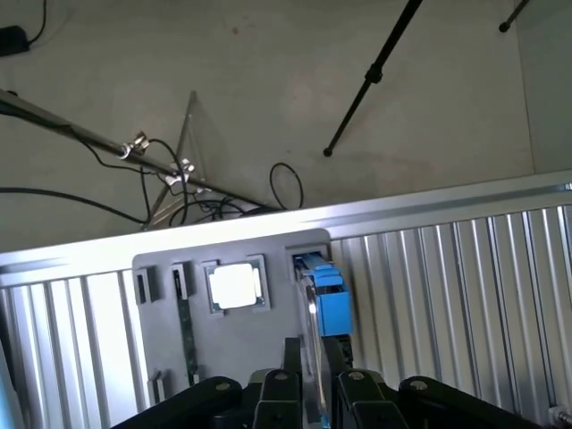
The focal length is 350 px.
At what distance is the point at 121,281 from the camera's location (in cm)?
37.3

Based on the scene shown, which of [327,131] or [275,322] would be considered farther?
[327,131]

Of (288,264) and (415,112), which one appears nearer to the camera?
(288,264)

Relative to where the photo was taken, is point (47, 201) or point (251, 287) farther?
point (47, 201)

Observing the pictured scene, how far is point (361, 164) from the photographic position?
1.233m

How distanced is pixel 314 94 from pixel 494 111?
25.66 inches

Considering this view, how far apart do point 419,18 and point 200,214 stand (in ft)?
3.426

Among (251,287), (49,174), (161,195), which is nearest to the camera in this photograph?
(251,287)

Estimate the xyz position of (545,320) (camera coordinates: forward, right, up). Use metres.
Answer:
(0.381, 0.285, -0.111)

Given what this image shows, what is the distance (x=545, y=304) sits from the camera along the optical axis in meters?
0.381

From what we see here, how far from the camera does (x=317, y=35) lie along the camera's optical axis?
124.0 centimetres

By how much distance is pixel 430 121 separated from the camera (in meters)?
1.243

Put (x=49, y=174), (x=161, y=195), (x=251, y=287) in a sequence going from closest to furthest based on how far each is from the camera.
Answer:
1. (x=251, y=287)
2. (x=161, y=195)
3. (x=49, y=174)

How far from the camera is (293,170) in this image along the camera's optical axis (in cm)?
122.4

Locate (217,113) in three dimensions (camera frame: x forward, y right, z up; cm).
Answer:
(122.1, -23.6, 36.7)

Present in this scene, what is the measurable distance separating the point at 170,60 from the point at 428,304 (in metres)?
1.199

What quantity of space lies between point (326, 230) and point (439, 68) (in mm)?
1151

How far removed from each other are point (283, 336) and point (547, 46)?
134.1 centimetres

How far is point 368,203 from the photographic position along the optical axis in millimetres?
378

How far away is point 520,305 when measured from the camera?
38.1cm

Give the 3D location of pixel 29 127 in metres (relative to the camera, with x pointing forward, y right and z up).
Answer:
(1.201, -0.882, 0.315)

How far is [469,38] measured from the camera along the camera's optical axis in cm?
125.3

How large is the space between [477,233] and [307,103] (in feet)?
3.146
